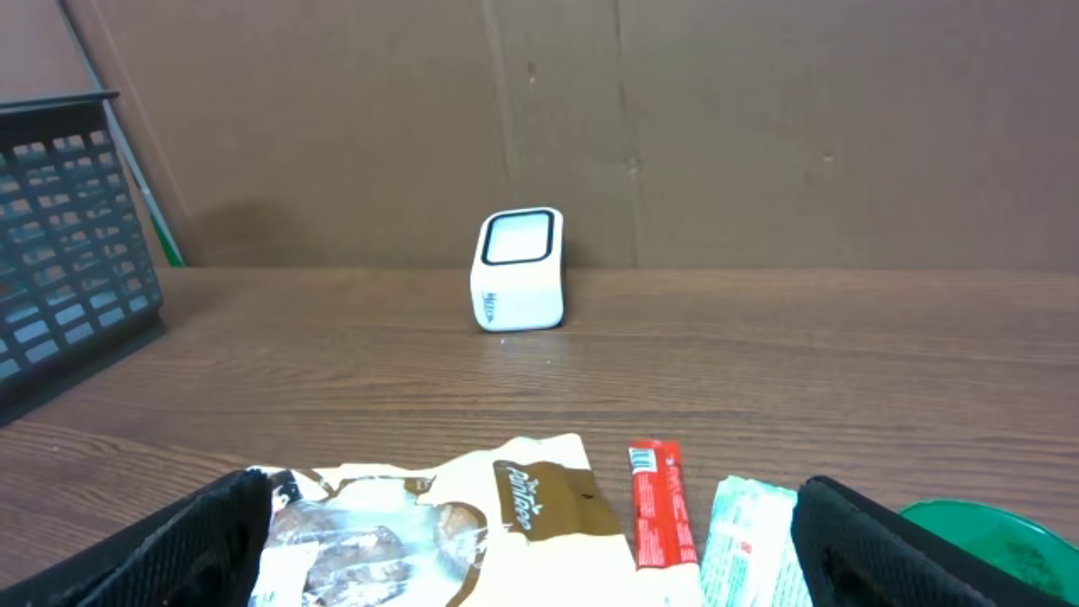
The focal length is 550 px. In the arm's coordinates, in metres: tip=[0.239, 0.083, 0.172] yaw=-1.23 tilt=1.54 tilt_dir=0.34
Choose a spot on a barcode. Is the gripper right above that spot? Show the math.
Barcode: at (643, 456)
Spot straight below the gripper: below the image
Offset right in the image ≈ 0.042 m
Offset up in the image ≈ 0.200 m
Image right, in the arm's axes = (cos(yaw), sin(yaw)) = (cos(-1.23), sin(-1.23)) = (0.334, -0.942)
Image up, in the arm's axes = (-sin(yaw), cos(yaw)) = (0.942, 0.334)
Move = offset right * image right + offset up * image up = 0.042 * (0.334, -0.942) + 0.200 * (0.942, 0.334) = (0.202, 0.027) m
Target = tip + move = (0.239, 0.083) + (0.202, 0.027) = (0.441, 0.110) m
Length of the move = sqrt(0.202^2 + 0.027^2) = 0.204 m
Lined up (within 0.02 m)? 0.204 >= 0.02, so no
